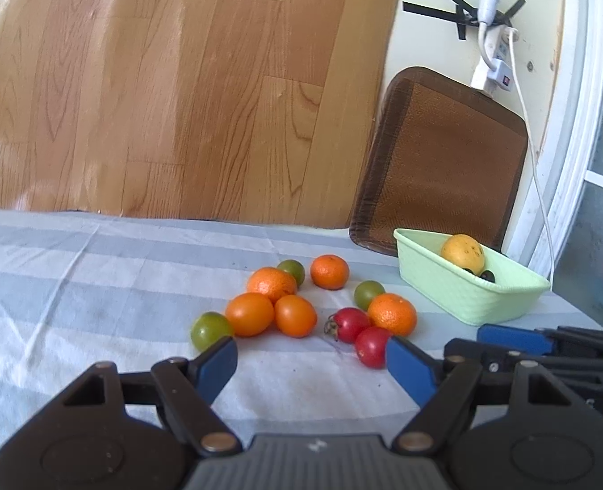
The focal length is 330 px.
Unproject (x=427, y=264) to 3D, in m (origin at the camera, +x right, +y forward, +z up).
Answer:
(0.135, 0.340, -0.020)

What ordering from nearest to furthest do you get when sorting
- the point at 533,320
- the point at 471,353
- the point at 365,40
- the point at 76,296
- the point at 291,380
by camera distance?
the point at 471,353 → the point at 291,380 → the point at 76,296 → the point at 533,320 → the point at 365,40

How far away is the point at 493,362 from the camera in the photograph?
0.156m

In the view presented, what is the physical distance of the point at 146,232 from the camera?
37.8cm

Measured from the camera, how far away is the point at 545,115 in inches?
22.63

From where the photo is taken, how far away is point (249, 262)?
0.350 meters

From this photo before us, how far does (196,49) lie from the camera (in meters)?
0.387

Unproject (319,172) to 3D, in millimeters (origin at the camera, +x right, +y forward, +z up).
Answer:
(27, 504, 112)

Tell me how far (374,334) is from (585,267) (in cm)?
60.4

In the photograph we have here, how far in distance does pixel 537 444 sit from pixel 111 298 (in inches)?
10.52

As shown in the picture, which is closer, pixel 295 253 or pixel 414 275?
pixel 414 275

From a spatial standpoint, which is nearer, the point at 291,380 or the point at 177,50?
the point at 291,380

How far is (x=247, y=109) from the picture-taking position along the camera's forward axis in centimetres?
44.2

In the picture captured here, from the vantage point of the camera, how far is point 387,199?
53.6 centimetres

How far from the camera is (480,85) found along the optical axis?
475 millimetres

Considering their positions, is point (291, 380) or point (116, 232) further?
point (116, 232)

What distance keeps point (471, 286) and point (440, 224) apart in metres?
0.322

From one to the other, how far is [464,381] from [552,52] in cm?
85.6

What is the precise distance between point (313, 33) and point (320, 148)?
180 mm

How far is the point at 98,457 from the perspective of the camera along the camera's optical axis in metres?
0.046

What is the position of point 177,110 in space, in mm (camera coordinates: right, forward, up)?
(-173, 414, 189)

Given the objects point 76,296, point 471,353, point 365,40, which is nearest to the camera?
point 471,353

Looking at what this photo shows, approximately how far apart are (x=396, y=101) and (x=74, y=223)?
1.588 feet
